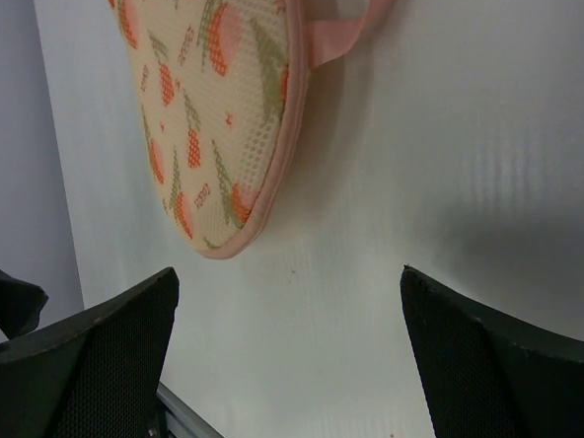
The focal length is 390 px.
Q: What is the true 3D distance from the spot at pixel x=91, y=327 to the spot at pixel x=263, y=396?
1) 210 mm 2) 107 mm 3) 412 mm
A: 1
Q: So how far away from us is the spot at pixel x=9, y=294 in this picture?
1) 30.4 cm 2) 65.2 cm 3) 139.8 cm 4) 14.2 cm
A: 1
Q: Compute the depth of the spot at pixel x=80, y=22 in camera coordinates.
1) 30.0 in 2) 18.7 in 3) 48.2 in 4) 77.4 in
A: 2
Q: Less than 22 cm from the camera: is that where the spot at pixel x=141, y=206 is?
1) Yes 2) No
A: 2
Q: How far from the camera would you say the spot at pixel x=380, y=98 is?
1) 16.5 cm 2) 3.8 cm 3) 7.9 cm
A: 1
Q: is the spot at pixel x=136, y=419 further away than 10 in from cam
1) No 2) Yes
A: 1
